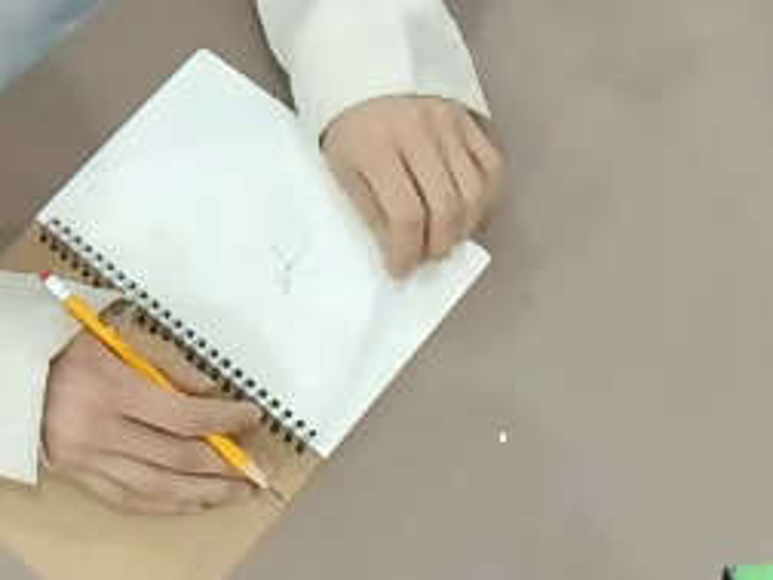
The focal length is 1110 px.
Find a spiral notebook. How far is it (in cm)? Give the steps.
Position in the image: (240, 268)
Opposite edges: (35, 224), (318, 464)
Apparent size = √((318 - 35)² + (464 - 224)²) = 371 px
Actual size ≈ 20.4 cm
Depth = focal length · actual size / apparent size = 1110 · 20.4 / 371 = 61.0 cm
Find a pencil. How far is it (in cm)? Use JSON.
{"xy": [84, 314], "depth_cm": 53.1}
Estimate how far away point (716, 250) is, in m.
0.583
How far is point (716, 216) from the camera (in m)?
0.589
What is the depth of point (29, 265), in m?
0.593
